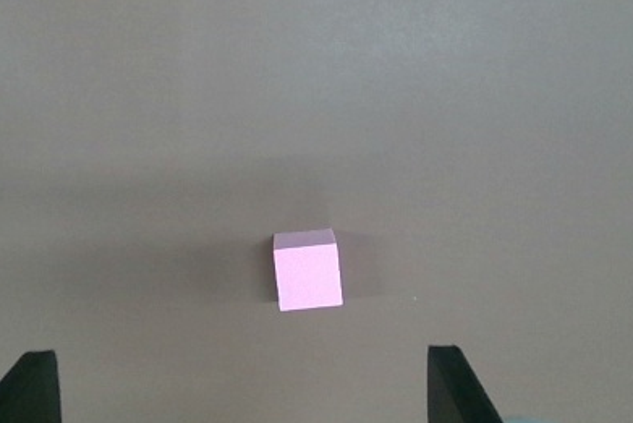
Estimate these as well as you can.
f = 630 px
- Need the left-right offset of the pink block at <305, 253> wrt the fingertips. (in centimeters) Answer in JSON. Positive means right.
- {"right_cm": 3.3}
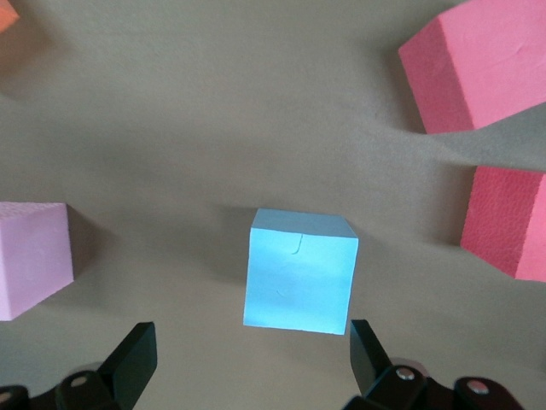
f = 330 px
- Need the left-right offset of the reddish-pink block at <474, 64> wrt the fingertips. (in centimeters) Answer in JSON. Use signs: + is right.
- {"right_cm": 11.1}
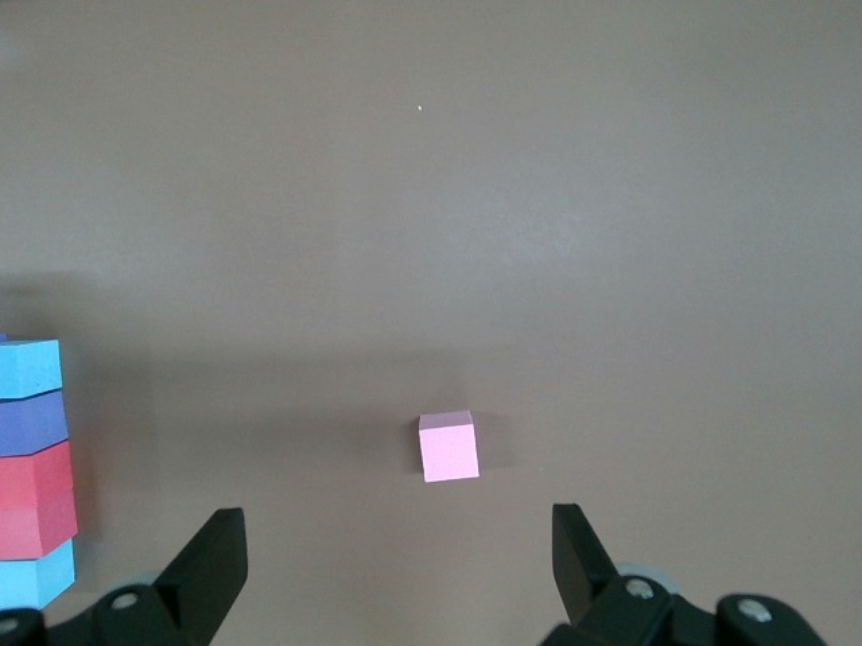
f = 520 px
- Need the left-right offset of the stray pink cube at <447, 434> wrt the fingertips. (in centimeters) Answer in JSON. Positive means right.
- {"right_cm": 2.9}
